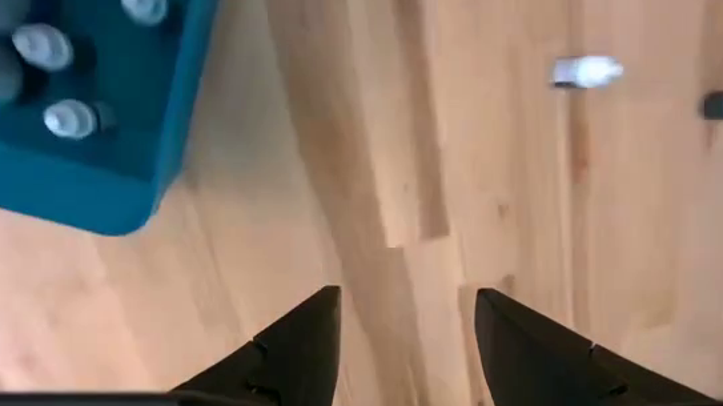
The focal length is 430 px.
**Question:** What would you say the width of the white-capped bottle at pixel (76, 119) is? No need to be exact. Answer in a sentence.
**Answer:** The white-capped bottle at pixel (76, 119) has a width of 20 mm.

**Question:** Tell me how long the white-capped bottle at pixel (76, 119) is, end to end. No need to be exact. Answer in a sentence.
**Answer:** At its longest, the white-capped bottle at pixel (76, 119) measures roughly 34 mm.

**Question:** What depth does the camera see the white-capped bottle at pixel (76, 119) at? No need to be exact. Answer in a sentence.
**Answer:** In this image, the depth of the white-capped bottle at pixel (76, 119) is roughly 206 mm.

